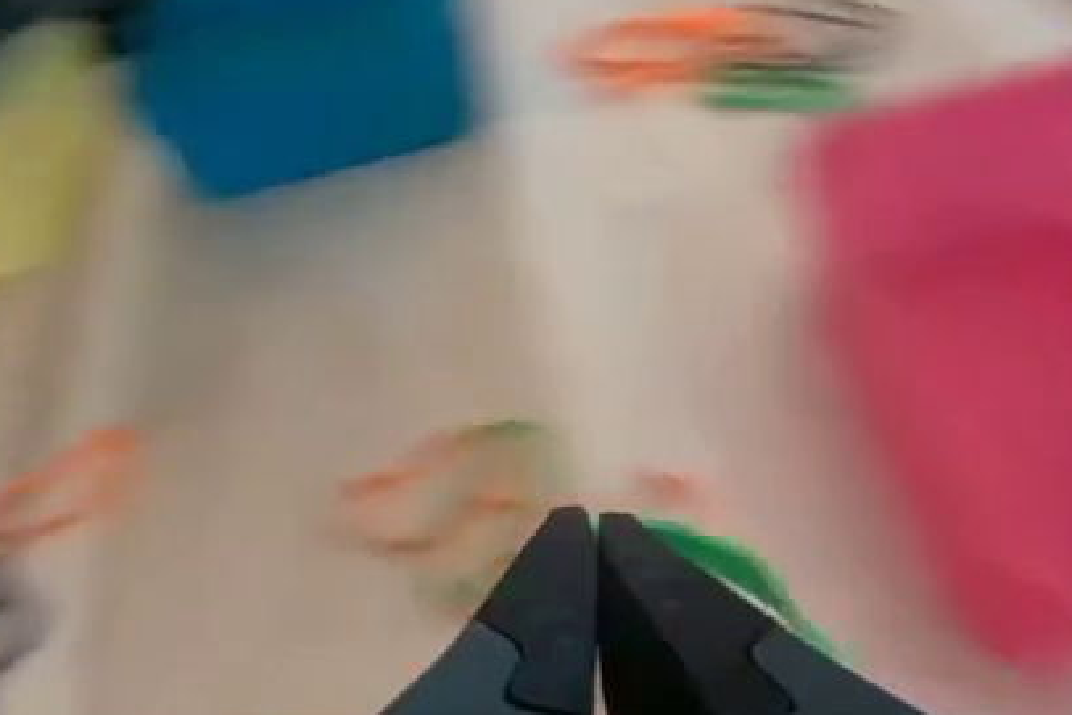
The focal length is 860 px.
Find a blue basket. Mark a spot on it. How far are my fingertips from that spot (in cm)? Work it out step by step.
Where the fingertips would meet: at (601, 548), depth: about 10.9 cm
Blue basket: at (299, 77), depth: about 41.4 cm
Ahead = object depth - fingertip depth = 41.4 - 10.9 = 30.5 cm
Right of the fingertips: about -11.6 cm
Down from the fingertips: about -17.6 cm
Straight-line distance = sqrt(ahead^2 + right^2 + down^2) = sqrt(30.5^2 + (-11.6)^2 + (-17.6)^2) = 37.1 cm
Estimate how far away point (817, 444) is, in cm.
30.0
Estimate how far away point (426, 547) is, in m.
0.31
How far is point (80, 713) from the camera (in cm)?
30.2
